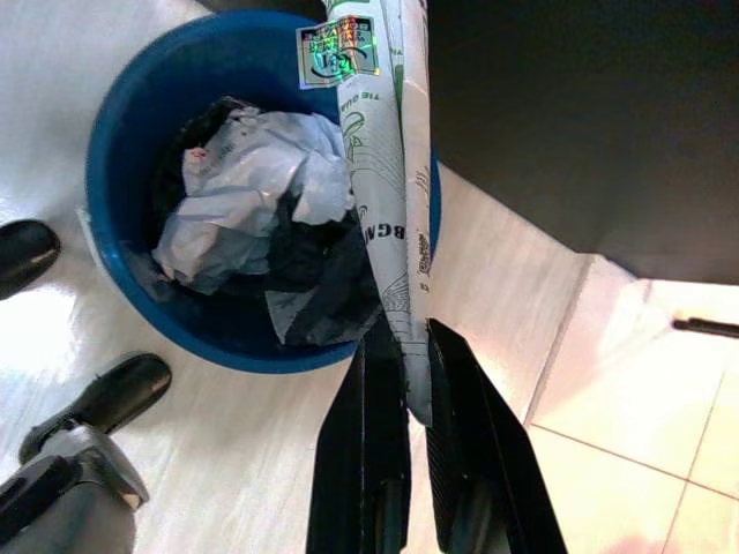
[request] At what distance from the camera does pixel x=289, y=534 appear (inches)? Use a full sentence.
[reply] The distance between the lens and pixel x=289, y=534 is 27.4 inches.
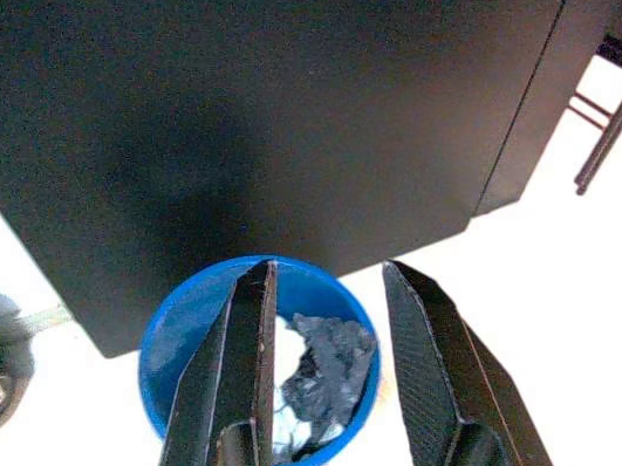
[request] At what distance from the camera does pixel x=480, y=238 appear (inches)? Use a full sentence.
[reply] The distance between the lens and pixel x=480, y=238 is 42.3 inches.
